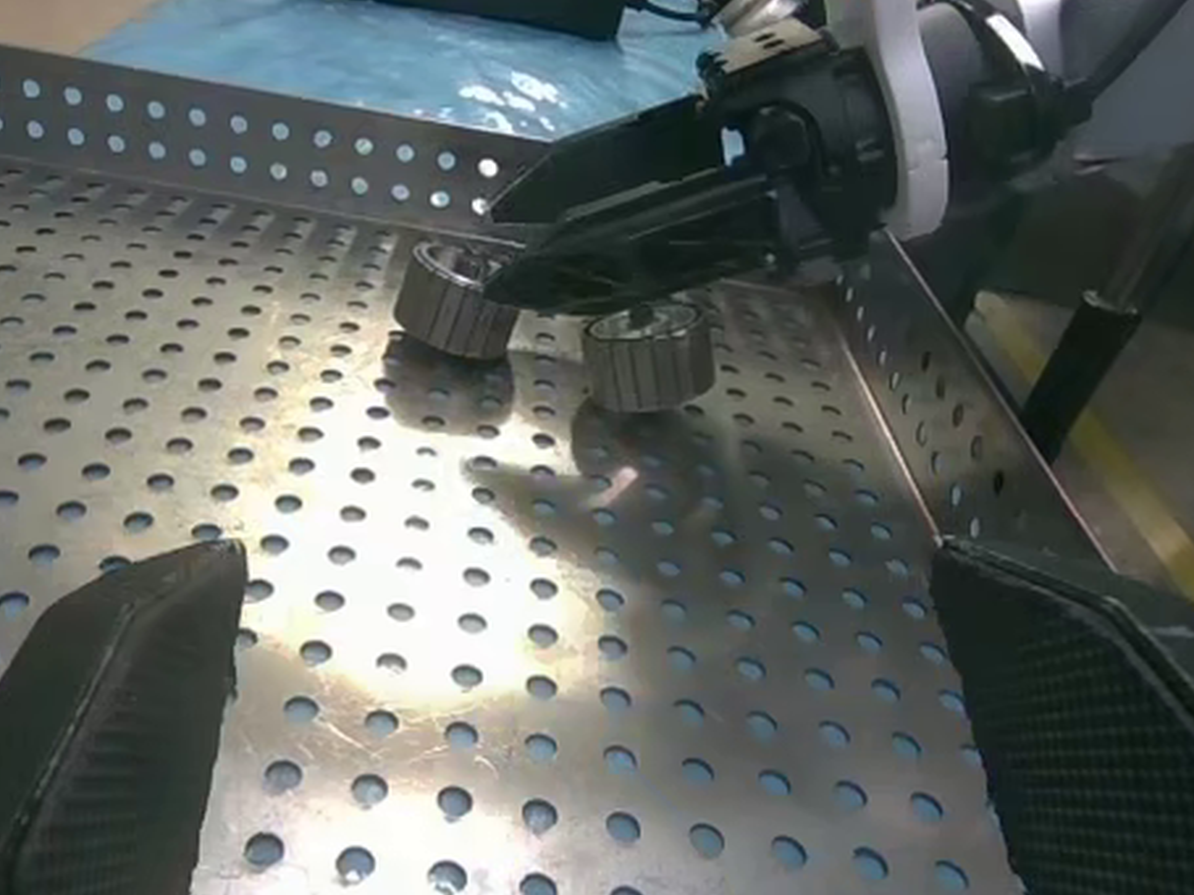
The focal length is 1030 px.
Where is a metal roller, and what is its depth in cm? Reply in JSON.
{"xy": [447, 311], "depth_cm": 29.7}
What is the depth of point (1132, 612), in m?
0.077
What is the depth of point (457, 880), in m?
0.165
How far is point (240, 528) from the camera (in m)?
0.227
